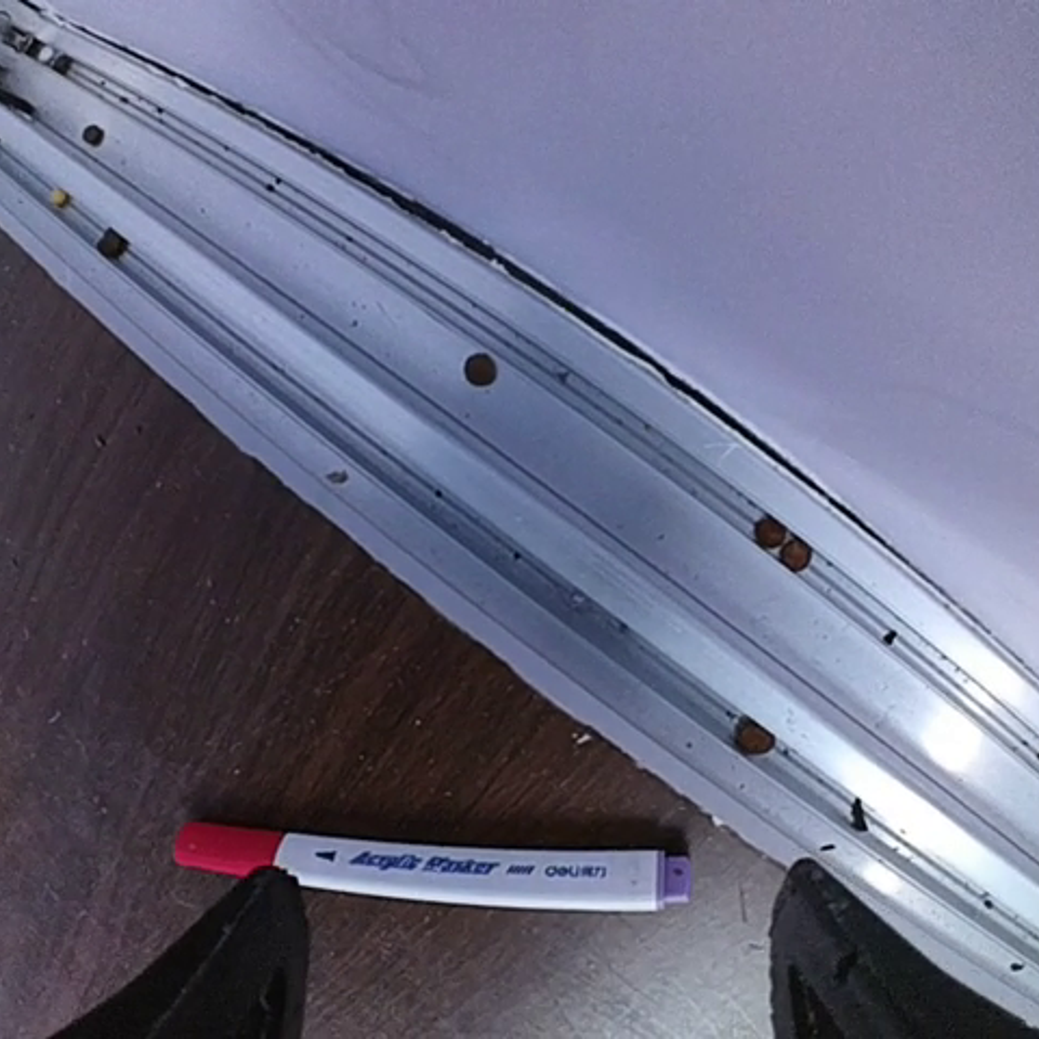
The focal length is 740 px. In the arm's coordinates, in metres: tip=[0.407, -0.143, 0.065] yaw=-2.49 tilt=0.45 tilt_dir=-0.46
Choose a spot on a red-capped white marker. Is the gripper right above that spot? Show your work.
Red-capped white marker: at (440, 866)
Going straight down, the gripper lands at: (590, 774)
Gap right in the image: about -0.031 m
Gap up in the image: about -0.021 m
Image right, in the arm's axes = (cos(yaw), sin(yaw)) = (cos(-2.49), sin(-2.49)) = (-0.795, -0.606)
Image up, in the arm's axes = (-sin(yaw), cos(yaw)) = (0.606, -0.795)
Move = gap right * image right + gap up * image up = -0.031 * (-0.795, -0.606) + (-0.021) * (0.606, -0.795) = (0.012, 0.035) m
Goal = tip + move = (0.407, -0.143) + (0.012, 0.035) = (0.419, -0.108) m
Distance to move = sqrt(0.012^2 + 0.035^2) = 0.037 m
Lined up (within 0.02 m)? 0.037 >= 0.02, so no
